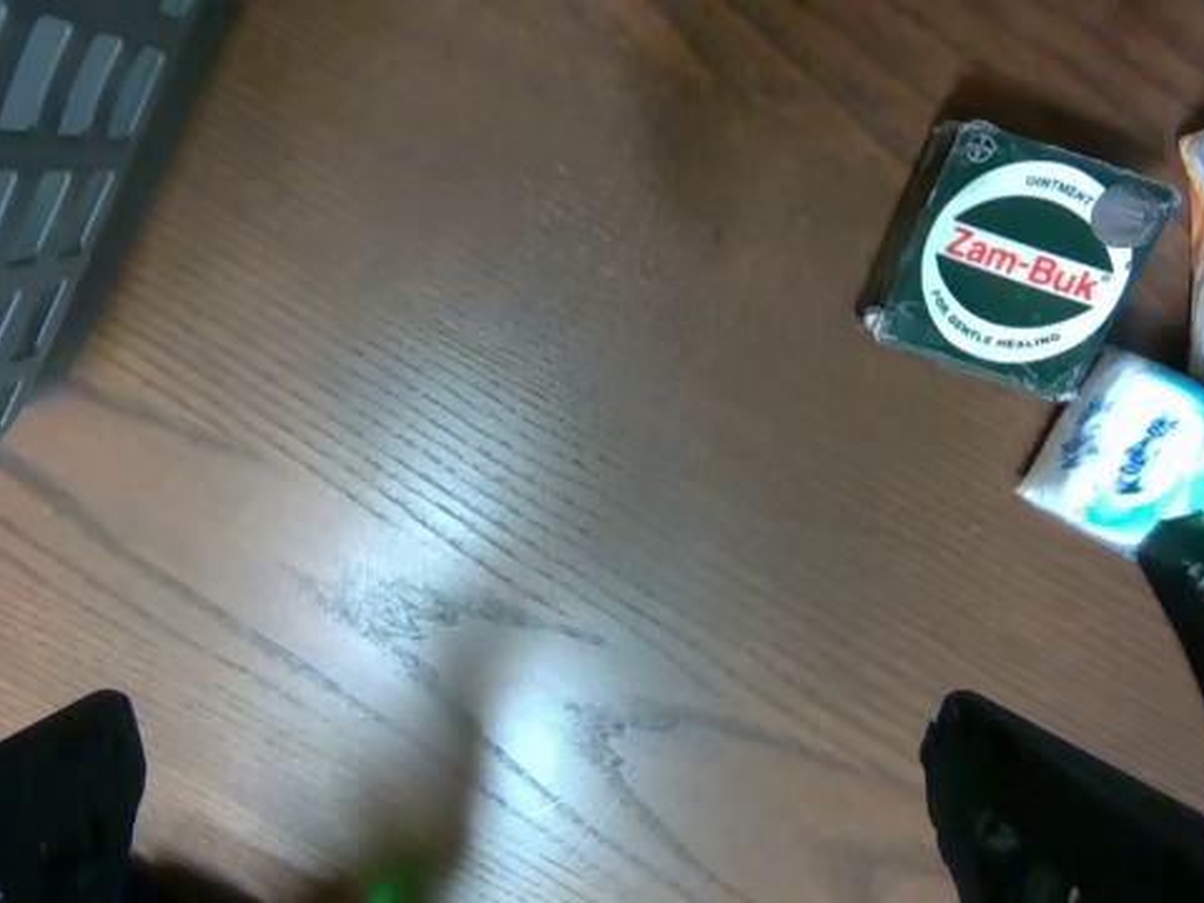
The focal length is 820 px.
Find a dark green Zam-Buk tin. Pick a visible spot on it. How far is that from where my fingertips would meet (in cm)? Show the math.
Where the fingertips would meet: at (516, 741), depth: about 9.5 cm
Dark green Zam-Buk tin: at (1029, 229), depth: about 22.6 cm
Ahead = object depth - fingertip depth = 22.6 - 9.5 = 13.1 cm
Right of the fingertips: about 14.2 cm
Down from the fingertips: about -9.6 cm
Total distance = sqrt(ahead^2 + right^2 + down^2) = sqrt(13.1^2 + 14.2^2 + (-9.6)^2) = 21.6 cm
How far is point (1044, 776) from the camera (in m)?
0.073
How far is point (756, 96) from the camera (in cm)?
24.9
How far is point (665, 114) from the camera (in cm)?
25.4
